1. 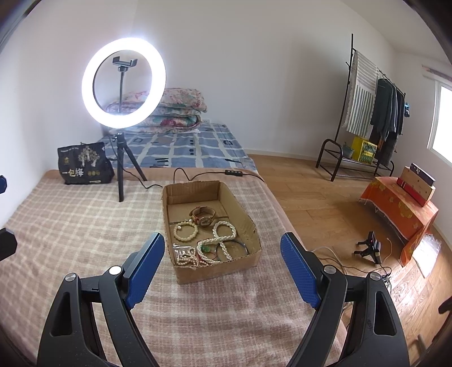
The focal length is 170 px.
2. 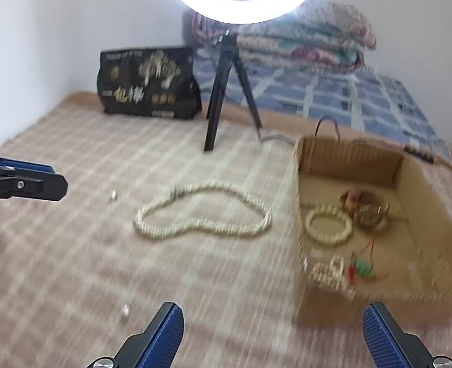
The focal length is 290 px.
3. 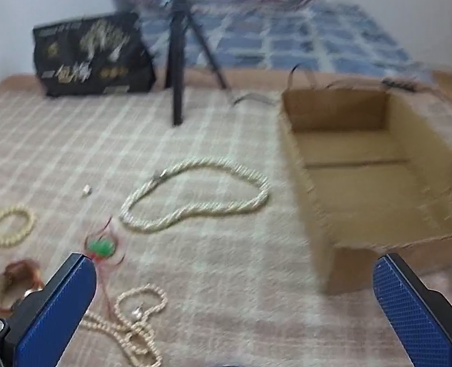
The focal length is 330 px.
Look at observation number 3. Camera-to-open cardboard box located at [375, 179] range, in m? ~0.35 meters
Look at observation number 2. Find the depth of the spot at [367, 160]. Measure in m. ~0.38 meters
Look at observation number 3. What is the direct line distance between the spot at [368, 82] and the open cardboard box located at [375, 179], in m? ~0.30 meters
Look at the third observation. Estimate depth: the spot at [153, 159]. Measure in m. ~0.40 meters
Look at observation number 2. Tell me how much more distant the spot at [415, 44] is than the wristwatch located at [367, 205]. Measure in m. ~0.85 meters
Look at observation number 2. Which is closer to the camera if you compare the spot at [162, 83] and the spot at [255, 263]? the spot at [255, 263]
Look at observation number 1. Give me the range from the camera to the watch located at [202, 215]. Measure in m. ~0.44 meters
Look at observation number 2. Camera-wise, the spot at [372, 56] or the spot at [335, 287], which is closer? the spot at [335, 287]
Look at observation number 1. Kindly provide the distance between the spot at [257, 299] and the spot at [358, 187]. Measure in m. ~1.90 meters
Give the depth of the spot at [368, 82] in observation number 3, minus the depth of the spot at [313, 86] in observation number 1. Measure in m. -0.91 meters
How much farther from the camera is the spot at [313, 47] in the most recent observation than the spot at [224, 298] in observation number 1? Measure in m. 0.52 meters
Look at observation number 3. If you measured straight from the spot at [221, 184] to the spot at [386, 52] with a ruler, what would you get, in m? ~0.69 meters
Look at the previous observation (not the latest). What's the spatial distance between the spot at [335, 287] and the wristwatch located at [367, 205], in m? ~0.20 meters
